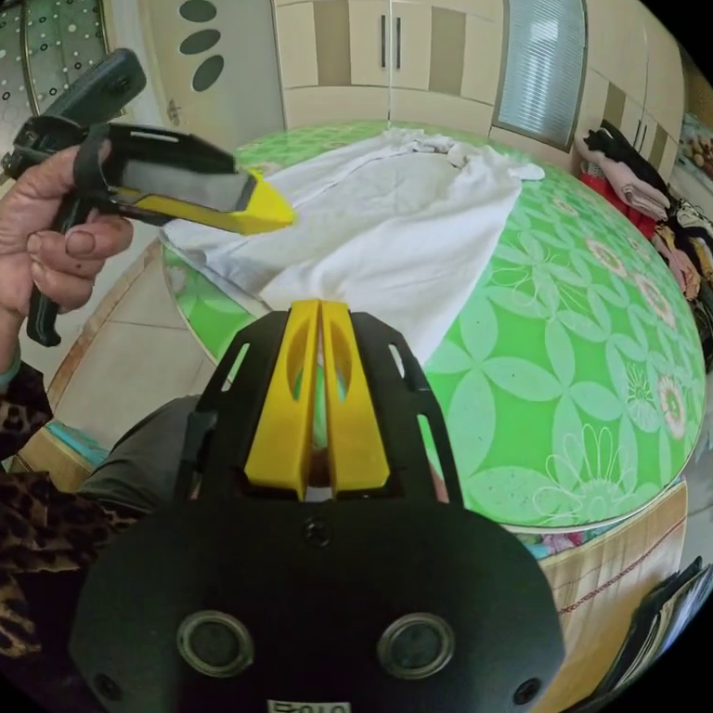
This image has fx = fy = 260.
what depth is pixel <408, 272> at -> Looks like 22.5 centimeters.
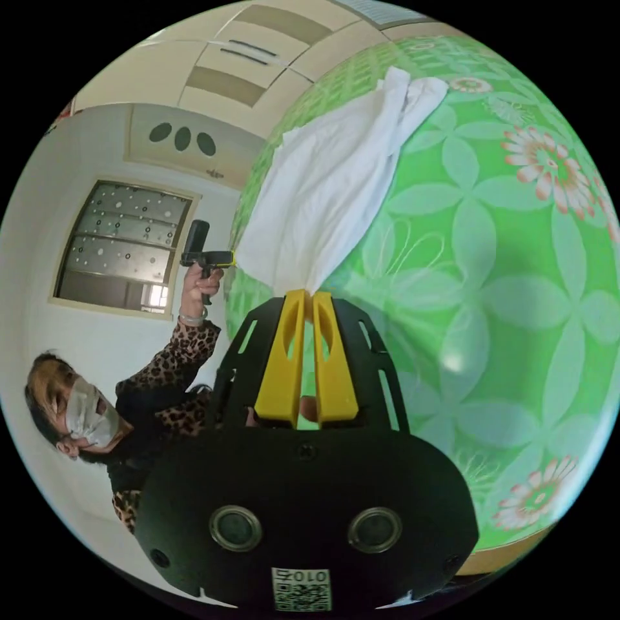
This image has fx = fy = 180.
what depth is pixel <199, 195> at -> Looks like 171.7 centimeters.
